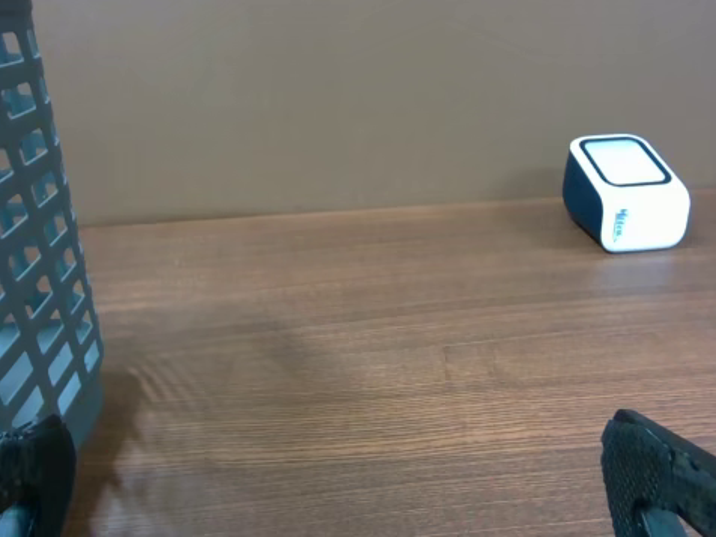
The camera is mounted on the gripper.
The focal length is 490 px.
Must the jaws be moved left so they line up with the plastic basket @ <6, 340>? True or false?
true

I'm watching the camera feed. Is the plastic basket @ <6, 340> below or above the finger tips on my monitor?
above

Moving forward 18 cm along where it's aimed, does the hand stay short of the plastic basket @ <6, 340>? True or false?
false

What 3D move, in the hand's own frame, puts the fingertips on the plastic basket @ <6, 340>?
left: 16.1 cm, down: 5.9 cm, forward: 11.8 cm

